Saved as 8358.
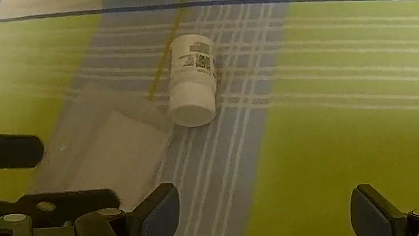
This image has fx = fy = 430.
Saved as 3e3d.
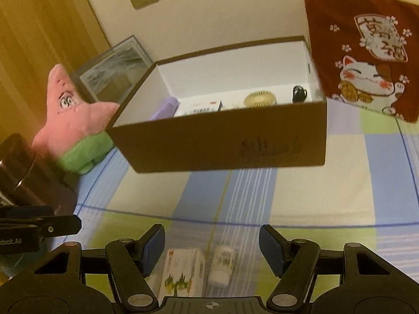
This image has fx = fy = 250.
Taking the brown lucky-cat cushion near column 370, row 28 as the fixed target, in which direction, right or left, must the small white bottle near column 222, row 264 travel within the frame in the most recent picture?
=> Right
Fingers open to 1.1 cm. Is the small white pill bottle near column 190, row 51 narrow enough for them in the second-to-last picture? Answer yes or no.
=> No
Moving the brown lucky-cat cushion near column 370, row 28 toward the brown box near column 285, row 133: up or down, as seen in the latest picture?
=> Down
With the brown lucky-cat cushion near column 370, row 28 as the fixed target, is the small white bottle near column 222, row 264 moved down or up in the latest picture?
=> Up
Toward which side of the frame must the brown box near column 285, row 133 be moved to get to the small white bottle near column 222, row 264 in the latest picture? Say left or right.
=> Left
